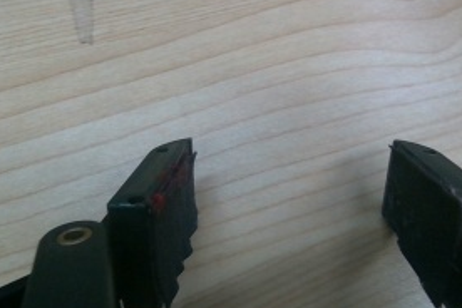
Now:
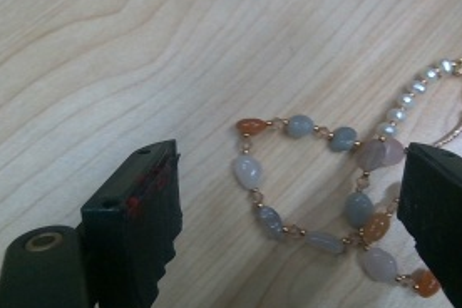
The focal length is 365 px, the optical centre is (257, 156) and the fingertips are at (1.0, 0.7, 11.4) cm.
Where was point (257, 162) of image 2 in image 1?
out of view
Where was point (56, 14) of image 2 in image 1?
out of view
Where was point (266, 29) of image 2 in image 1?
out of view
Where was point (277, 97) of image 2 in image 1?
out of view
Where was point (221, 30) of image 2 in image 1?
out of view
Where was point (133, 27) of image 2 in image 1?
[422, 17]
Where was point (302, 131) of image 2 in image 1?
out of view
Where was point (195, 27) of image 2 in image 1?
out of view
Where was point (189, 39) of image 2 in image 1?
out of view
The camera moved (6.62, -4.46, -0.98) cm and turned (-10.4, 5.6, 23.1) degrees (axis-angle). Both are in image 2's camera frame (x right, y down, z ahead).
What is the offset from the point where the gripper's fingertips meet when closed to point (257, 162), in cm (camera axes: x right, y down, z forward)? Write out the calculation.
Same point in image 1: out of view, so can't triangulate
Depth ≈ 12.4 cm
Right of the camera = (x - centre x) · depth / focal length = (257 - 257) · 12.4 / 365 = 0.0 cm
Down from the camera = (y - centre y) · depth / focal length = (162 - 156) · 12.4 / 365 = 0.2 cm
From the fingertips = (right, down, depth) - fingertips = (0.0, 0.2, 12.4) - (1.0, 0.7, 11.4) = (-1.0, -0.5, 1.0) cm
Is that point where the fingertips would close? maybe
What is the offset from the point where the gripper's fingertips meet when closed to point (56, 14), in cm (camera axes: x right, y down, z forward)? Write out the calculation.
Same point in image 1: out of view, so can't triangulate
Depth ≈ 13.8 cm
Right of the camera = (x - centre x) · depth / focal length = (56 - 257) · 13.8 / 365 = -7.6 cm
Down from the camera = (y - centre y) · depth / focal length = (14 - 156) · 13.8 / 365 = -5.4 cm
From the fingertips = (right, down, depth) - fingertips = (-7.6, -5.4, 13.8) - (1.0, 0.7, 11.4) = (-8.6, -6.1, 2.4) cm
Is that point where the fingertips would close? no
